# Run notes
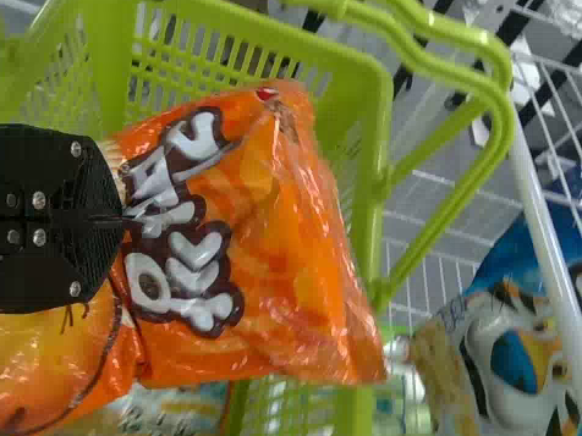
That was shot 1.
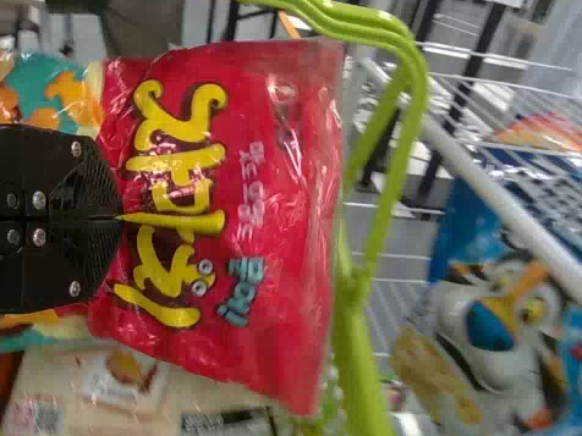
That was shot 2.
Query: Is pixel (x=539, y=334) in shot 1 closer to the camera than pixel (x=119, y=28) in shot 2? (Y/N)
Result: Y
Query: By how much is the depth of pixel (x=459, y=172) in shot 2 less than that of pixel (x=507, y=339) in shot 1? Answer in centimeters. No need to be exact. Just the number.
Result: 11
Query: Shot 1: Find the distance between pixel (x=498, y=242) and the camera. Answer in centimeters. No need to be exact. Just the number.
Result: 48
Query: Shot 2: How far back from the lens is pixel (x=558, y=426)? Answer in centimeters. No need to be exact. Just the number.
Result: 36
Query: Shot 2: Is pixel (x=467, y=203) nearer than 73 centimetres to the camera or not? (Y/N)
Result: Y
